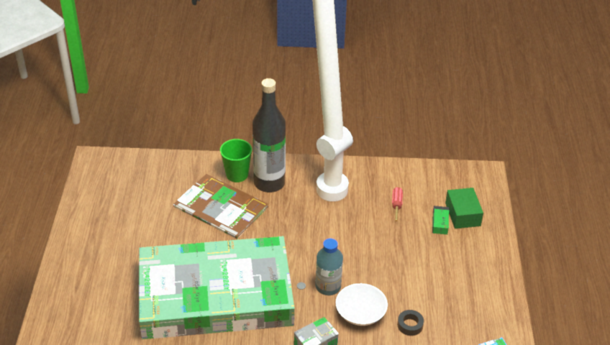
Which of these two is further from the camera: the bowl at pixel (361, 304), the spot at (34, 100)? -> the spot at (34, 100)
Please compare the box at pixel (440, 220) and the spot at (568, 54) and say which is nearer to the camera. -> the box at pixel (440, 220)
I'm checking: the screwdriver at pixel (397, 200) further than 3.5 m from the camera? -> no
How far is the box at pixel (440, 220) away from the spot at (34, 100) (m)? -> about 2.17 m
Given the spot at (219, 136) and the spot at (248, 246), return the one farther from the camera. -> the spot at (219, 136)
